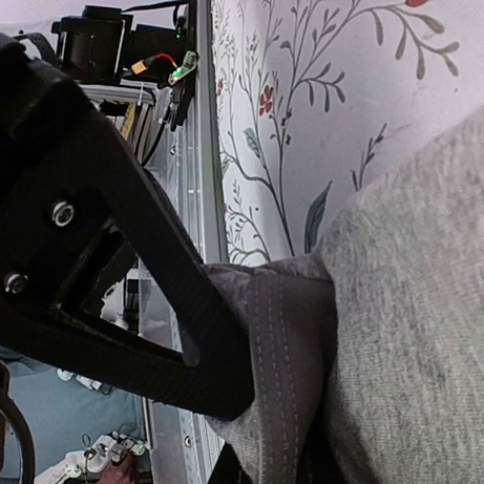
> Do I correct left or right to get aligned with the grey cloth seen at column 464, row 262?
Right, no doubt.
